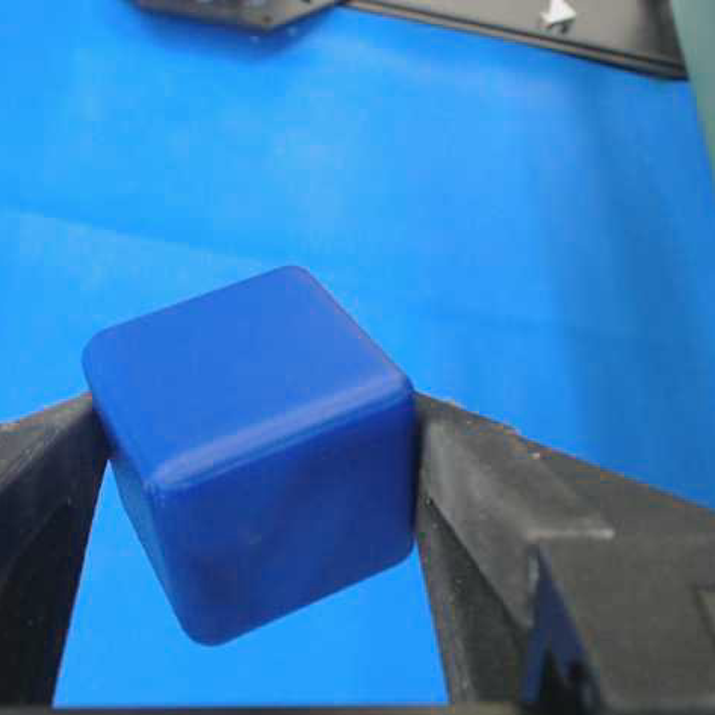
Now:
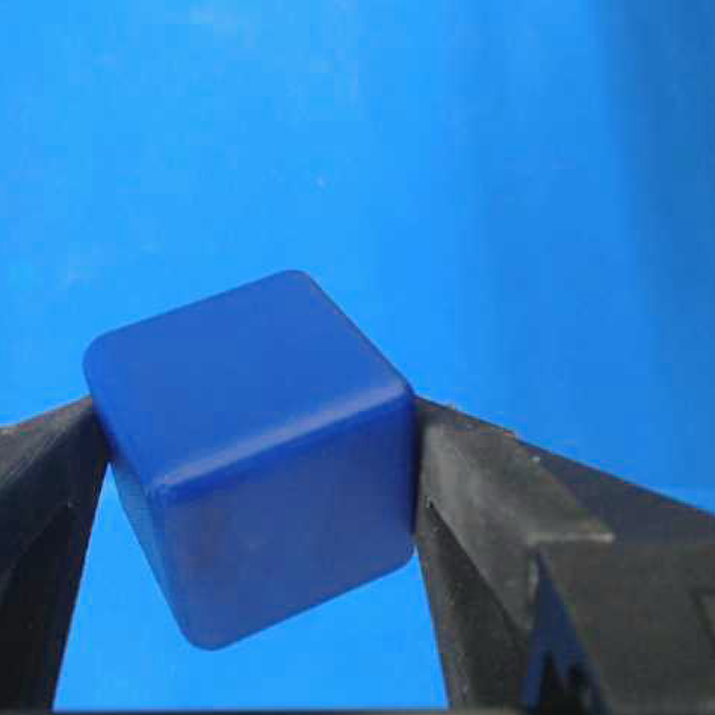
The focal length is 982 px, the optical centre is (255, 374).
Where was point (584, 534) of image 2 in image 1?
on the gripper
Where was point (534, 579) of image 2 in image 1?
on the gripper
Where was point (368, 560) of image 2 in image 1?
moved
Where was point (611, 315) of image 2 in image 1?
hidden
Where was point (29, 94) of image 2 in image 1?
hidden
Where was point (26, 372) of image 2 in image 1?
hidden
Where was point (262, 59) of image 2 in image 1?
hidden
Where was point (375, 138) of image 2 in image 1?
hidden
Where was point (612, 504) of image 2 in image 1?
on the gripper
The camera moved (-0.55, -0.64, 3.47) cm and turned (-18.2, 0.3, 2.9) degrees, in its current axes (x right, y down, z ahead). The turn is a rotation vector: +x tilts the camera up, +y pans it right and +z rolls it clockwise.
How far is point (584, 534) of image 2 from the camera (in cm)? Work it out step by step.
Match in image 1: it moves with the camera, so can't triangulate
Depth by eye ≈ 8.8 cm
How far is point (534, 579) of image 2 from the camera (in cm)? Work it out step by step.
Match in image 1: it moves with the camera, so can't triangulate
Depth by eye ≈ 9.0 cm
